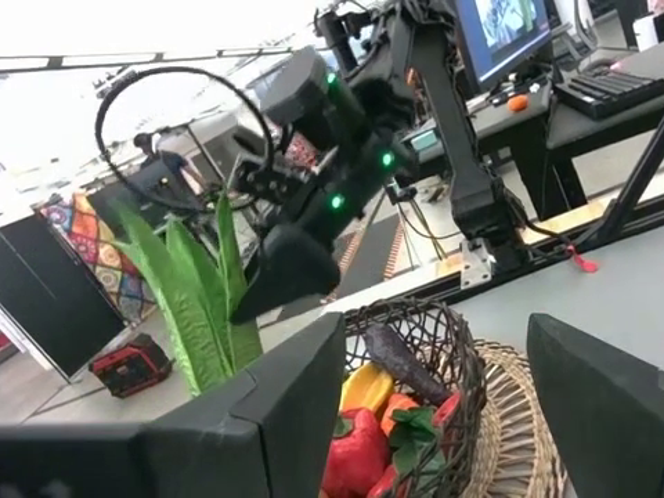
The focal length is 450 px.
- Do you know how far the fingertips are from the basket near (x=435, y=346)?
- The basket near (x=435, y=346) is 42.3 centimeters away.
